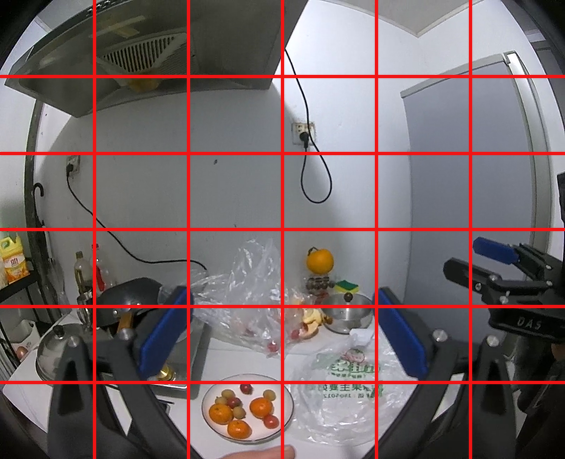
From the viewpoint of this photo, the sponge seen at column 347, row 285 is 86 cm away.
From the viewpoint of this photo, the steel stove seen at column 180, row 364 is 35 cm away.
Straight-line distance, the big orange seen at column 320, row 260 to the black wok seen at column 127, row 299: 62 cm.
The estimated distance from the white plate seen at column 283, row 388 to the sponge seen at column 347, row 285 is 58 cm.
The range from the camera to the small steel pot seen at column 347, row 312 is 58 cm.
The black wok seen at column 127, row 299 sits 46 cm from the camera.
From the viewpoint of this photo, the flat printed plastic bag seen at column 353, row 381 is 38 cm away.
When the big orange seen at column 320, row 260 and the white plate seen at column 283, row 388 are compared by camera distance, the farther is the big orange.
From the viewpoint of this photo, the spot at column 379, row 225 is 90 cm away.
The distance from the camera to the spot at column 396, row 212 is 92 cm.
